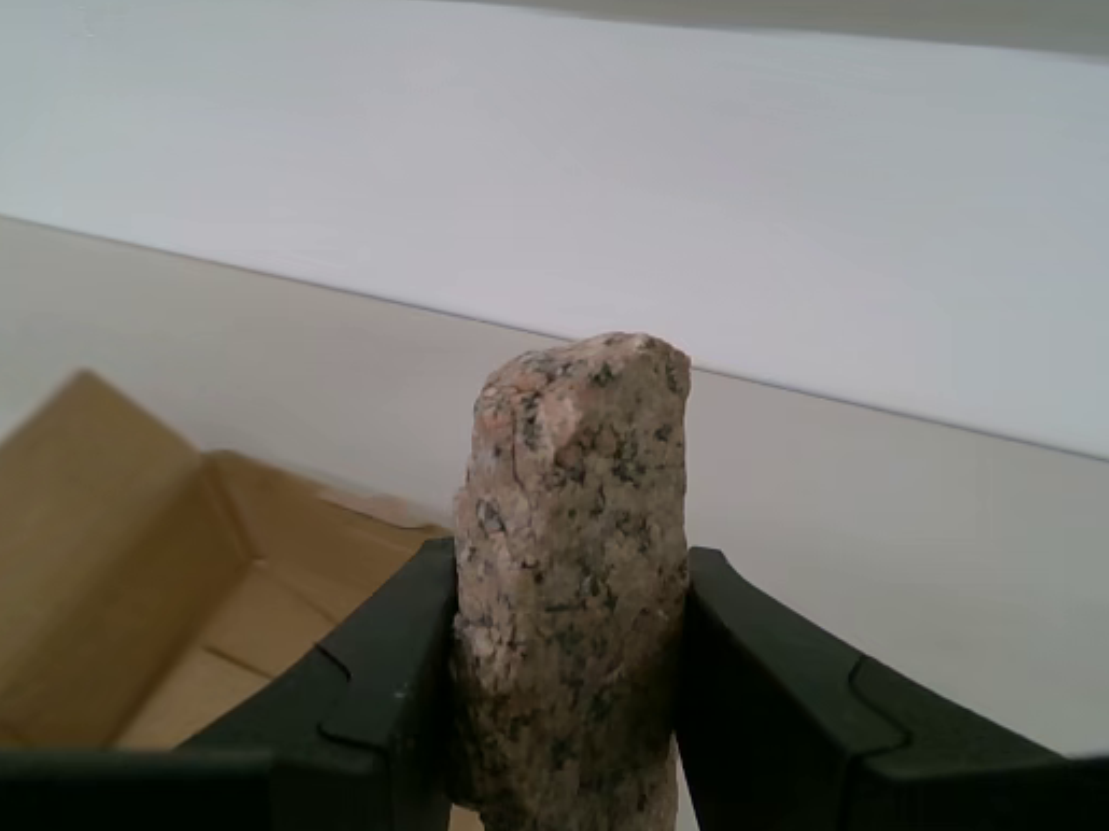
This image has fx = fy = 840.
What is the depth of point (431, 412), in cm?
60.6
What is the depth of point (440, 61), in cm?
51.3
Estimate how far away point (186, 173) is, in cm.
67.8
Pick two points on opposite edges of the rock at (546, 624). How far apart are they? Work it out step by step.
True size ≈ 2.5 cm
Endpoints: (455, 623), (681, 627)
Size in the image = sqrt((681 - 455)^2 + (627 - 623)^2) = 226 px
